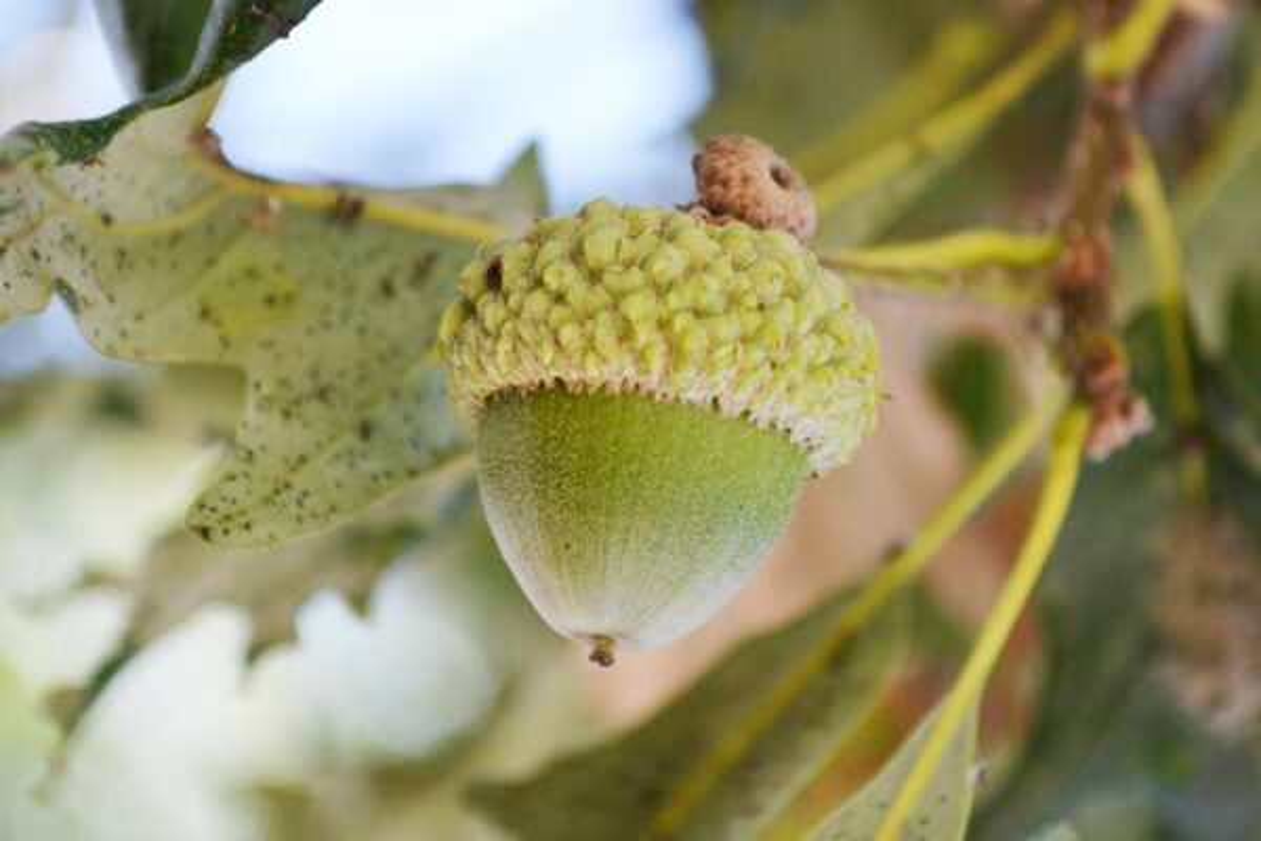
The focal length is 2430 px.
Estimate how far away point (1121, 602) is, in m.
0.17
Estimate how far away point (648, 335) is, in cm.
12.4
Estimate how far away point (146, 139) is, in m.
0.13
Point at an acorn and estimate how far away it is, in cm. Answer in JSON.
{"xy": [654, 404], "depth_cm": 12.5}
